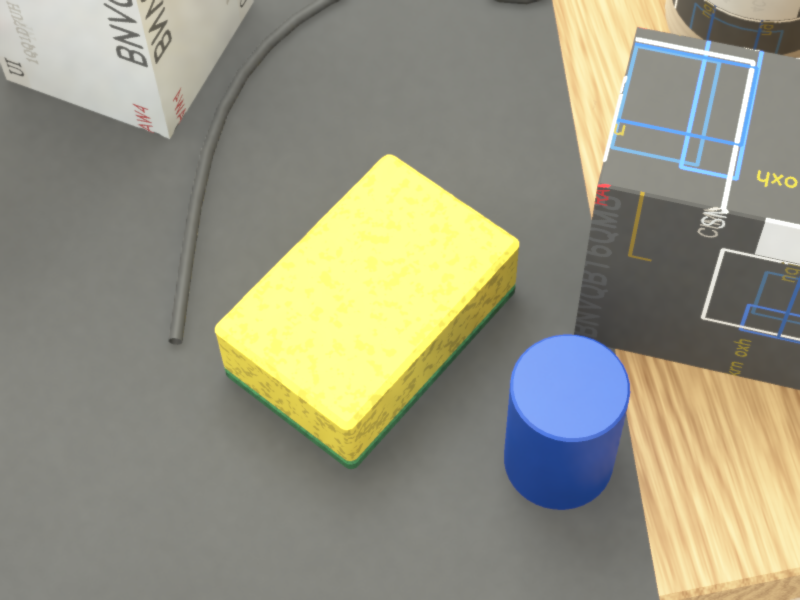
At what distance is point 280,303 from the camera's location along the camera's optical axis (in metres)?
0.556

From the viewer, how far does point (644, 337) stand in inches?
22.50

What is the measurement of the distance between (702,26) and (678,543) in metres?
0.202

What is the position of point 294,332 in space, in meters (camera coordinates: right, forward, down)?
(-0.035, 0.551, 0.011)

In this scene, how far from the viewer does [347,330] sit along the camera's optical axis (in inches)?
21.68

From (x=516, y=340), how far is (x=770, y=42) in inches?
5.98

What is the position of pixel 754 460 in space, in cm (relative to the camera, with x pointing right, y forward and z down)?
(12.1, 56.3, 5.5)

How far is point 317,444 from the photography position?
56.6 centimetres

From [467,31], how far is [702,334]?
0.558 ft

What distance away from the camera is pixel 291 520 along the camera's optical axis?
55.5cm

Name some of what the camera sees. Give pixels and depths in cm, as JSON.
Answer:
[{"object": "sponge", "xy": [368, 309], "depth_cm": 55.5}]

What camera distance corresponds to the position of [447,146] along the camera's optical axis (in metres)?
0.629

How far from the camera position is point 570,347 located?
522mm

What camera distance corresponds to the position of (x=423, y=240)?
0.567 m

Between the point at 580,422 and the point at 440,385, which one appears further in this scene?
the point at 440,385

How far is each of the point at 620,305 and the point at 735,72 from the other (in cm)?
8.8

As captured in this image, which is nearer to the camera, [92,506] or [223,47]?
[92,506]

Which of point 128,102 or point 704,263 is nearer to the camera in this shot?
point 704,263
